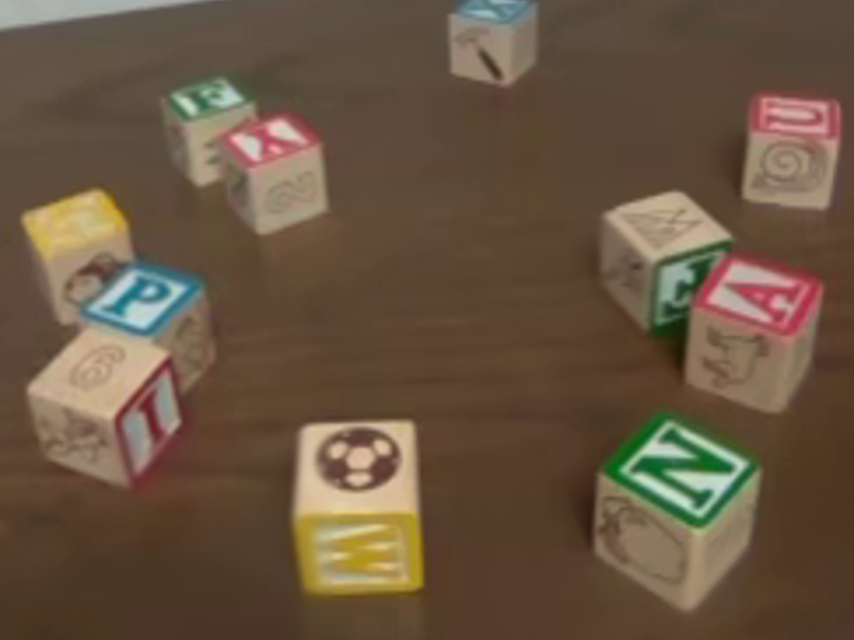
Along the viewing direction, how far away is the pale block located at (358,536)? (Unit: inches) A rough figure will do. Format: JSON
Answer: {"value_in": 11}
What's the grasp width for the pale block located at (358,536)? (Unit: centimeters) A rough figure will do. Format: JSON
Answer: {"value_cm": 3}
